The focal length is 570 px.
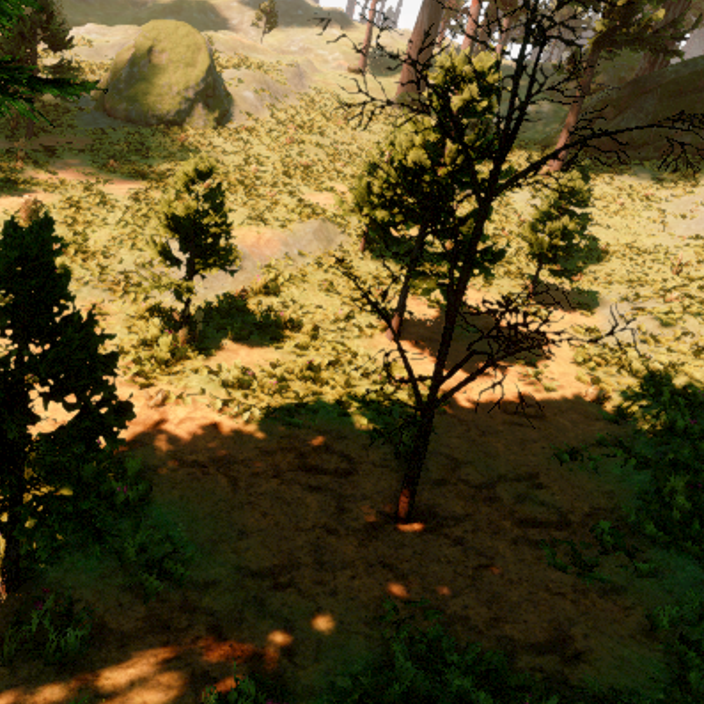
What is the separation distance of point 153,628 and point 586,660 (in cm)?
425

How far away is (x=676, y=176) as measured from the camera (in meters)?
26.5

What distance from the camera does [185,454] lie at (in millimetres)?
8213

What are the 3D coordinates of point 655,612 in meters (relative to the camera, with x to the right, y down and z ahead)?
(3.33, 2.81, 6.63)

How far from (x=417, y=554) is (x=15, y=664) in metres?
4.19

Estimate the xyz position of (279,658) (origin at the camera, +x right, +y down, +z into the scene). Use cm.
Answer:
(-67, 279, 562)

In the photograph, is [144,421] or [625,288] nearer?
[144,421]

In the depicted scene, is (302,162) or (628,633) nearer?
(628,633)

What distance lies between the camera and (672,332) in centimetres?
1387

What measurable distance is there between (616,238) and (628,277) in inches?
156

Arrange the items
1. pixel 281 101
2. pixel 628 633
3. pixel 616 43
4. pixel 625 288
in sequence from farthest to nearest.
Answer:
pixel 281 101 → pixel 616 43 → pixel 625 288 → pixel 628 633

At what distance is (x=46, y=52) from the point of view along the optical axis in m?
29.6

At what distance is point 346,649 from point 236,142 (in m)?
22.8

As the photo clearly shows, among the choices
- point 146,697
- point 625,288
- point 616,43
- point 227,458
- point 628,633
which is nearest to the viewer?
point 146,697

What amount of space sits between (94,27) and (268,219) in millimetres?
27816

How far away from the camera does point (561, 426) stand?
34.4 feet

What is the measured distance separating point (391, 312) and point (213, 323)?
4291mm

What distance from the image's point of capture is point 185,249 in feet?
36.3

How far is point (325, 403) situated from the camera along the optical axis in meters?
10.0

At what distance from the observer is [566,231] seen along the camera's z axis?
14895mm

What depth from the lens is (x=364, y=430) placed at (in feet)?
31.0

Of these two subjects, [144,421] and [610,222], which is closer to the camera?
[144,421]

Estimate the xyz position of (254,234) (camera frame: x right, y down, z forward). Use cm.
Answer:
(-271, -332, 1545)
